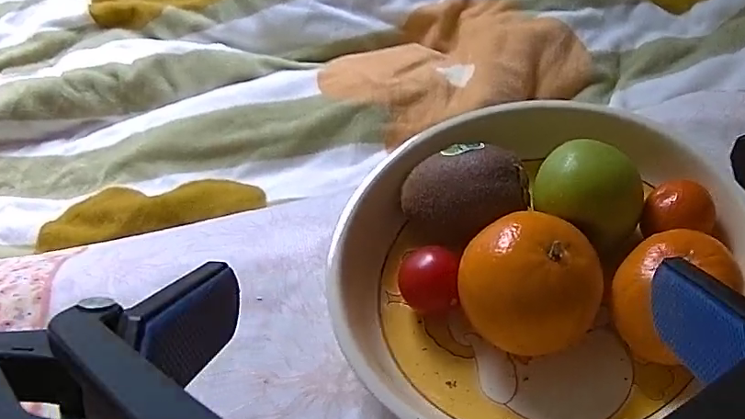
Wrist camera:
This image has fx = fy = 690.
Tell me the move, in the camera's own directions (left/right, up/down, forward/back), that brings the large glossy orange seen at (528, 273) to where the green apple seen at (584, 182) is.
[A] 3.0 cm right, 3.2 cm up, 3.8 cm forward
[B] 3.0 cm right, 3.2 cm down, 3.8 cm forward
[C] 3.0 cm left, 3.2 cm down, 3.8 cm forward
[D] 3.0 cm left, 3.2 cm up, 3.8 cm forward
A
To get to the green apple, must the small red tomato seen at (432, 269) move right or left in the picture?
[A] left
[B] right
B
To place the green apple at the small red tomato seen at (432, 269), would a person move it down or up in the picture?
[A] up
[B] down
B
Looking at the gripper camera image, is the large glossy orange seen at (528, 273) wider than 8 cm?
[A] Yes
[B] No
B
